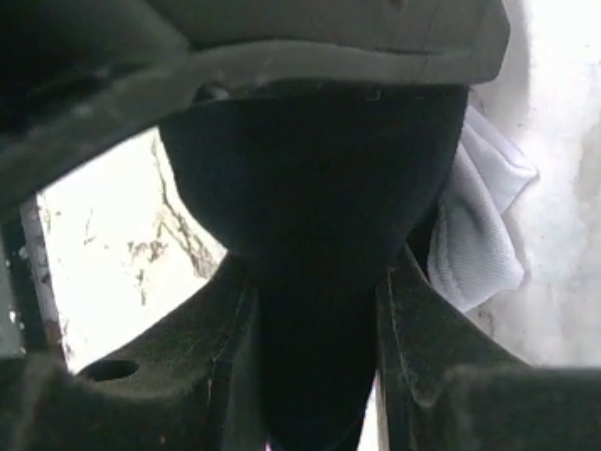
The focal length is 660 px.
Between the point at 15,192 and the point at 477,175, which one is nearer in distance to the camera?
the point at 15,192

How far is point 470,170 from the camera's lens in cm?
13.3

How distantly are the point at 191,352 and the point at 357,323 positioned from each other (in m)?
0.02

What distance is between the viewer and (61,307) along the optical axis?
0.24 metres

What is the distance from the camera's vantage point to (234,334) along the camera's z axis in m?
0.09

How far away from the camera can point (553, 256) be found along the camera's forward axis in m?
0.14

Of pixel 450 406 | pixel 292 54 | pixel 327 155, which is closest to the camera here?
pixel 450 406

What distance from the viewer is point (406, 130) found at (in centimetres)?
10.5

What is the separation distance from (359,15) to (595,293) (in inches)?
3.43

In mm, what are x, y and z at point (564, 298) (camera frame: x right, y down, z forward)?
(55, 15, 136)

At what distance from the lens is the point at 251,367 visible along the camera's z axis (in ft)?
0.26

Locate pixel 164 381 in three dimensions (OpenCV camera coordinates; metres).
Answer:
(-0.015, 0.017, 0.075)

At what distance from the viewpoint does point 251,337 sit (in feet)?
0.31

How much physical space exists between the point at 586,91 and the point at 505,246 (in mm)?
36

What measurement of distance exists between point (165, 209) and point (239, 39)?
14.4 centimetres

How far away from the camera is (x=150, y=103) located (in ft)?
0.15

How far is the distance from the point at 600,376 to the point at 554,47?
103 mm

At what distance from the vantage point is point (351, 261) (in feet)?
0.35

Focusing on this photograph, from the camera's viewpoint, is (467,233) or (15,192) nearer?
(15,192)

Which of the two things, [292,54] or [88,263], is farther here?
[88,263]

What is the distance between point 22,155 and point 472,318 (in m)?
0.12

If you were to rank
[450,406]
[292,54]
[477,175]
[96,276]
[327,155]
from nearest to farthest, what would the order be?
1. [450,406]
2. [292,54]
3. [327,155]
4. [477,175]
5. [96,276]

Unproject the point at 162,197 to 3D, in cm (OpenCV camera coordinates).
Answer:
(-4.0, -0.9, 19.8)
